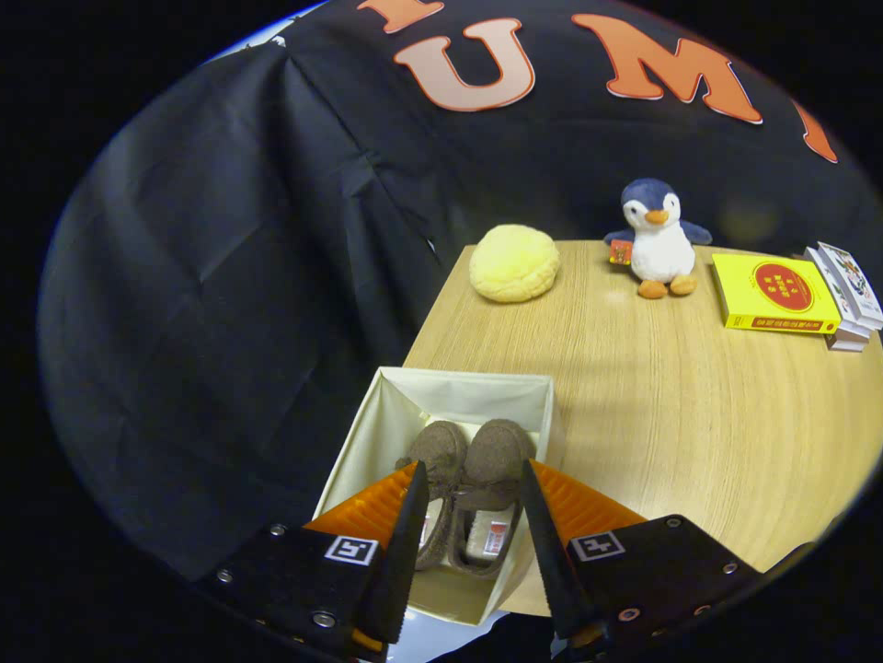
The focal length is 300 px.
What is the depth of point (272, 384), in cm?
57.6
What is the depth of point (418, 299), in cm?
98.9
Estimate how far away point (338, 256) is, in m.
0.786
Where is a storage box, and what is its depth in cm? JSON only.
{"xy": [414, 397], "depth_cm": 34.5}
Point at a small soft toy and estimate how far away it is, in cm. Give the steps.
Position in the image: (517, 254)
Opposite edges: (469, 263), (558, 263)
Size in the image = 558 − 469 = 89 px
Actual size ≈ 15.6 cm
Depth = focal length × actual size / size in the image = 300 × 15.6 / 89 = 52.6 cm
